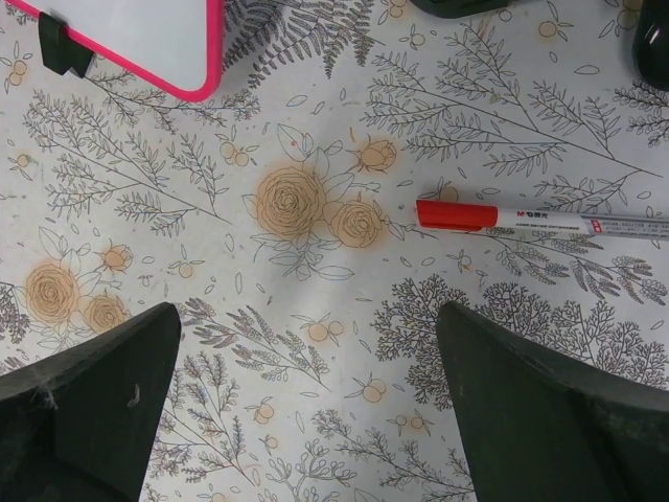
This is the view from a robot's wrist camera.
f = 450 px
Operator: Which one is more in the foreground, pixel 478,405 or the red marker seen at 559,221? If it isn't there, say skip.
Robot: pixel 478,405
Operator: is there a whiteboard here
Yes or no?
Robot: Yes
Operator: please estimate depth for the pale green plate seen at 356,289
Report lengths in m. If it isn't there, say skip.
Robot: skip
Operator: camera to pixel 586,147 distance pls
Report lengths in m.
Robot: 0.240
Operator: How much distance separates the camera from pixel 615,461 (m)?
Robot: 0.064
